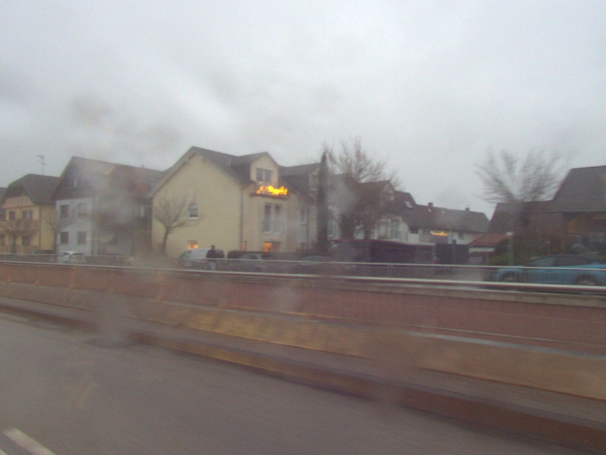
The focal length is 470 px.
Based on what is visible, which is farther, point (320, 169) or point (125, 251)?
point (125, 251)

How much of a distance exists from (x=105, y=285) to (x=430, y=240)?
54.8 meters

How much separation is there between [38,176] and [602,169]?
58650 millimetres

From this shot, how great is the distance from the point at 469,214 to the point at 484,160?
211 ft

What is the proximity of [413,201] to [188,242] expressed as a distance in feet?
77.6

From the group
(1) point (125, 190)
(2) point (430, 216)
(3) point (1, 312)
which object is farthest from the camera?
(2) point (430, 216)

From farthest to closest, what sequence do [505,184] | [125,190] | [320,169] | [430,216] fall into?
[430,216] > [125,190] > [320,169] > [505,184]

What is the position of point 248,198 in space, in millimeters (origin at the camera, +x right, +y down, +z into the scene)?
(-4008, -2101, 35020)

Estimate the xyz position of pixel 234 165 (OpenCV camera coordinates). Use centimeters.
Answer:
(-531, -473, 3659)

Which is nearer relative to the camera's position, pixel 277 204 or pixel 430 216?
pixel 277 204

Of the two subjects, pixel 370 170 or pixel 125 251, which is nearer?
pixel 370 170

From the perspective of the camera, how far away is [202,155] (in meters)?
36.2

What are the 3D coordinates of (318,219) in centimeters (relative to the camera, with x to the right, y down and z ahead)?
(108, -51, 3206)

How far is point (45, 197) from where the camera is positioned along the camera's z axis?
54.3 m

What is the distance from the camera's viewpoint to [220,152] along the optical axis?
35.9m

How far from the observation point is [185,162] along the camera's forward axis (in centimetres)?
3748

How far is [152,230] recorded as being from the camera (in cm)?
3995

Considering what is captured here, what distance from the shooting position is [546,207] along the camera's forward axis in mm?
14772

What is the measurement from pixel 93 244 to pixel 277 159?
70.7 feet

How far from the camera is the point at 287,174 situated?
40.8 meters

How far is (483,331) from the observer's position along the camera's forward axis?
43.6ft

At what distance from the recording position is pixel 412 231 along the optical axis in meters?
60.9

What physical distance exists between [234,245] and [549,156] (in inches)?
956
